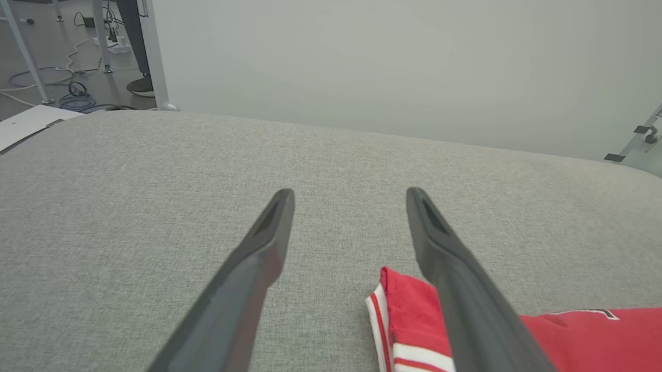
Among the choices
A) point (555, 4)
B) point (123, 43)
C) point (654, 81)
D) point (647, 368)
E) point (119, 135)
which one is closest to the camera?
point (647, 368)

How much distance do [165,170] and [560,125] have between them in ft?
2.802

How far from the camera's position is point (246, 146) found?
0.345 metres

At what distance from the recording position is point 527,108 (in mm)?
652

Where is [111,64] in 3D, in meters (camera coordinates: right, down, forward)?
(-1.111, -0.615, 1.407)

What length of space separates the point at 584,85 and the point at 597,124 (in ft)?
0.449

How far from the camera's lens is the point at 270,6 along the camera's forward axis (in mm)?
522

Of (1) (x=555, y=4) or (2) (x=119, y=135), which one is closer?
(2) (x=119, y=135)

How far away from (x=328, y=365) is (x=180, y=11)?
0.636 meters

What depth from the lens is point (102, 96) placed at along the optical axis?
114.5cm

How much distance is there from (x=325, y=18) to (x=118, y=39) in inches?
65.70

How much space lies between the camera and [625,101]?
24.95 inches

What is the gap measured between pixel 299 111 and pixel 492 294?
0.639m

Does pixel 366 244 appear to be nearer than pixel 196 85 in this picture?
Yes

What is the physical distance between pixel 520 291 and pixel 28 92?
1.686 m

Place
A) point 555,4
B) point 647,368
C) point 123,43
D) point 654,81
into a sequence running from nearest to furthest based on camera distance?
point 647,368 → point 555,4 → point 654,81 → point 123,43

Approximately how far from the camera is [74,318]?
0.581 feet

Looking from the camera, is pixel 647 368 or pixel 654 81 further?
pixel 654 81

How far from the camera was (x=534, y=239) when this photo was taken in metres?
0.285

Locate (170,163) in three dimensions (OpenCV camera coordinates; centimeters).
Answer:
(-17.0, -2.4, 30.2)

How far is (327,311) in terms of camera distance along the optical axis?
20.2 centimetres

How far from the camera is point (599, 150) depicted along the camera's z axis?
72.9 cm

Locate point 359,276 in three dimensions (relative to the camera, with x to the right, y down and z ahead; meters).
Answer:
(0.023, 0.071, 0.225)
